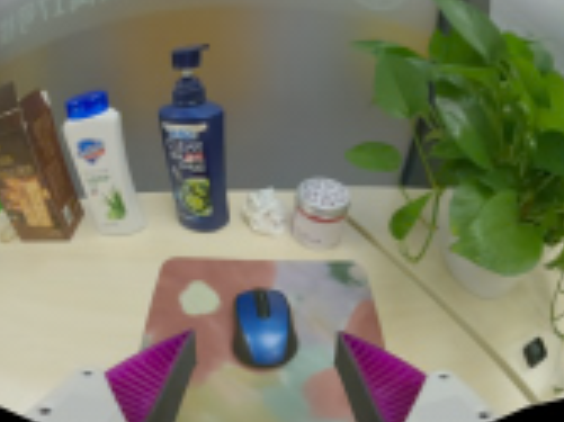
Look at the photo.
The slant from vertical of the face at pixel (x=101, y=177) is 1 deg.
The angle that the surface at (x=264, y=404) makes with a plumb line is 89 deg.
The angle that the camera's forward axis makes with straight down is 51 deg.
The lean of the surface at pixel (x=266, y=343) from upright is 70 deg.
